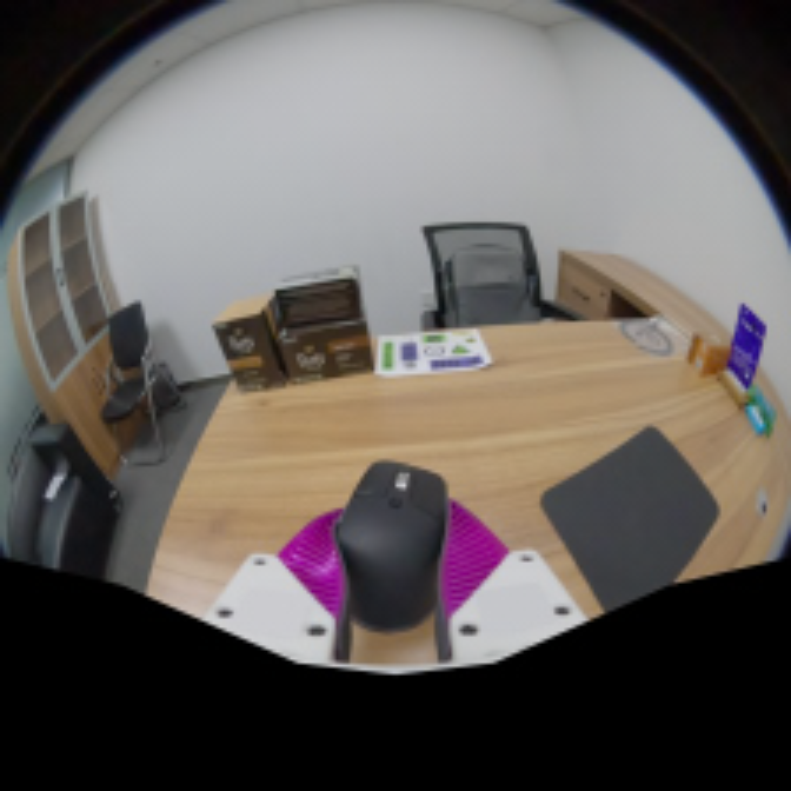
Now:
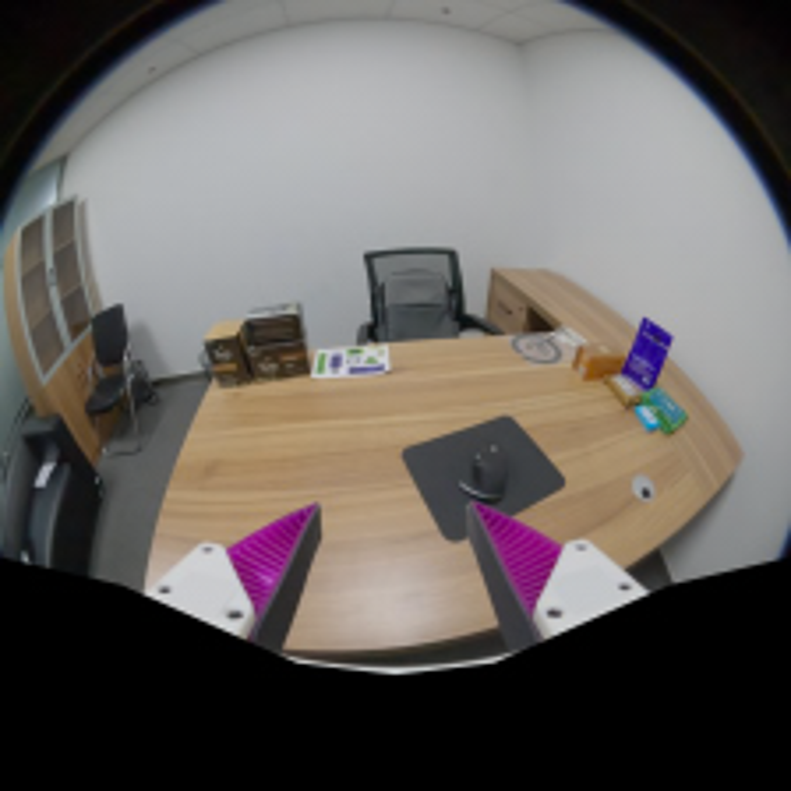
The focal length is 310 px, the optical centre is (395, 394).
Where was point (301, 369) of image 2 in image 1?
[361, 362]
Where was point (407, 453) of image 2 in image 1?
[548, 498]
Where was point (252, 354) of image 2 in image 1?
[285, 342]
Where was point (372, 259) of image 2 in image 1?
[432, 234]
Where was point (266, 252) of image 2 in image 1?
[302, 237]
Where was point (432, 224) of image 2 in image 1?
[488, 202]
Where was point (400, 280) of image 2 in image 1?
[471, 256]
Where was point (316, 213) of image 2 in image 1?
[357, 191]
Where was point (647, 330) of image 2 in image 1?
[746, 317]
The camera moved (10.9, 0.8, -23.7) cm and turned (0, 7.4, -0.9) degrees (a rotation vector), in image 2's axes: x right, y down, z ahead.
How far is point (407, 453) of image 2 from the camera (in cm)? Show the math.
In image 1: (548, 498)
Lens distortion: too large to triangulate
Depth ≈ 55.9 cm
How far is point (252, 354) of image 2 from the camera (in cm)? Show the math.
In image 1: (285, 342)
Lens distortion: too large to triangulate
Depth ≈ 68.4 cm
